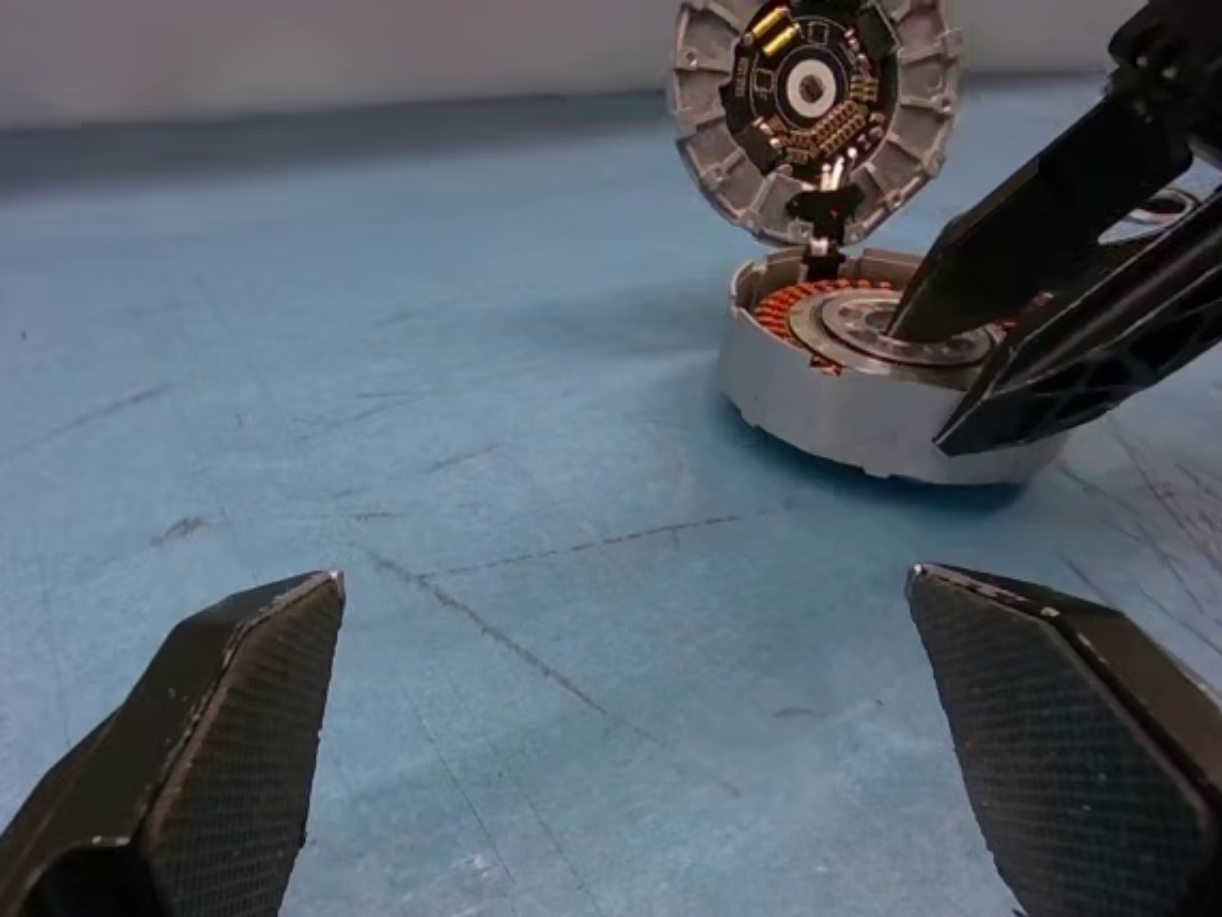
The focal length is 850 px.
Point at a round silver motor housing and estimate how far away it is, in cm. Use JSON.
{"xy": [862, 411], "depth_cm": 20.0}
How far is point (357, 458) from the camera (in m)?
0.216
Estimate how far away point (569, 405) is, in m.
0.241
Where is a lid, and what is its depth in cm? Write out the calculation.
Position in the image: (800, 97)
Endpoints: (678, 121), (951, 121)
Size in pixels = 951 - 678 = 273 px
True size ≈ 7.6 cm
Depth = focal length * true size / size in pixels = 850 * 7.6 / 273 = 23.7 cm
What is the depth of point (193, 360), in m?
0.257
